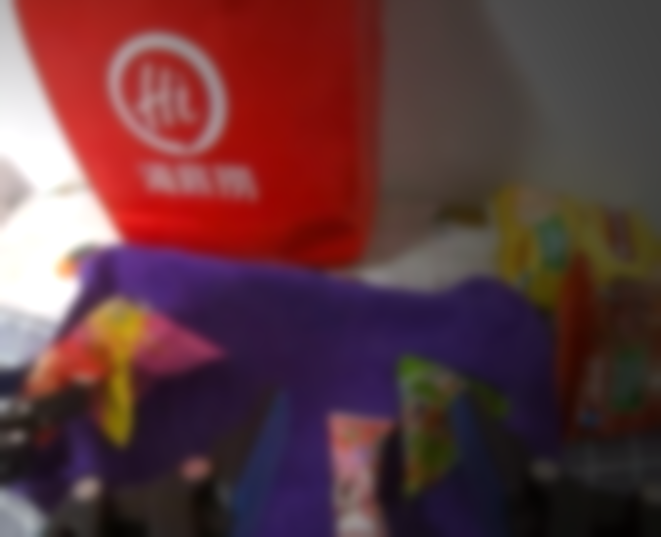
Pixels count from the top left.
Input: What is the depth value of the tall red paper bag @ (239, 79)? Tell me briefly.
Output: It's 17.9cm away.
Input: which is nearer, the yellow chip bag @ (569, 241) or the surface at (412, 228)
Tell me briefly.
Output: Going with the yellow chip bag @ (569, 241).
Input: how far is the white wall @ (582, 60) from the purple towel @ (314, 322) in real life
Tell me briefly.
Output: About 29.4cm, straight-line.
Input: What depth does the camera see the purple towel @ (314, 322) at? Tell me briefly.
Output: Depth: 25.3cm.
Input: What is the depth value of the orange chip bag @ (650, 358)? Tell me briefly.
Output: I'd estimate 17.5cm.
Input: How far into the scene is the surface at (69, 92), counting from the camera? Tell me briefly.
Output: Somewhere near 19.6cm.
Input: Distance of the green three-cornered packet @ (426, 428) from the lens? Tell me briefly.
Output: The depth is 17.1cm.
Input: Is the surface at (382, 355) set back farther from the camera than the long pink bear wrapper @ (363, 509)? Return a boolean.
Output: True
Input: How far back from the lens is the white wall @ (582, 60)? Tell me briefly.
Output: That's 22.5cm.
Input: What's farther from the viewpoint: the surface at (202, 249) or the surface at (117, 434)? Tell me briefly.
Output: That's the surface at (202, 249).
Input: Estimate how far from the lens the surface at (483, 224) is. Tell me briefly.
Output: That's 33.1cm.
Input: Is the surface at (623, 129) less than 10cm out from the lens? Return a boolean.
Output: False
